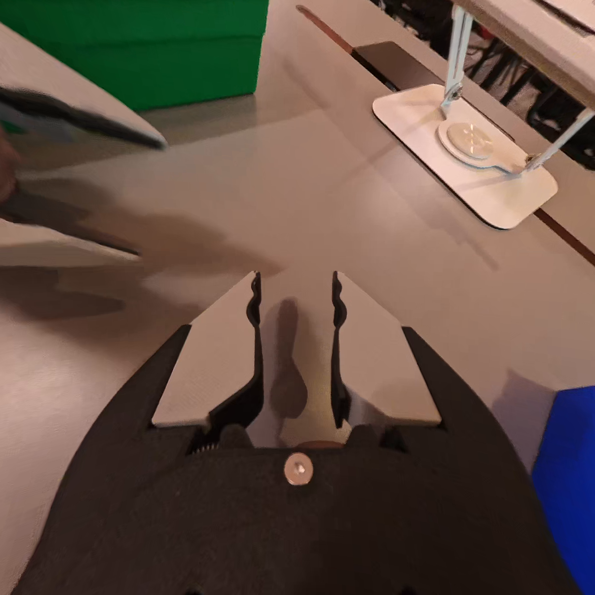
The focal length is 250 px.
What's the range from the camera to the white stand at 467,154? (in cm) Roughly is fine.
30 cm or so.
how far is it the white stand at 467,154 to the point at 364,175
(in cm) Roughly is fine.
Roughly 14 cm.
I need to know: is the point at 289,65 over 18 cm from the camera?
yes
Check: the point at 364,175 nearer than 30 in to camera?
yes
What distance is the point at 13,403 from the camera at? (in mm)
131 mm.
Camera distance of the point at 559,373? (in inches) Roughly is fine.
Around 8 in.
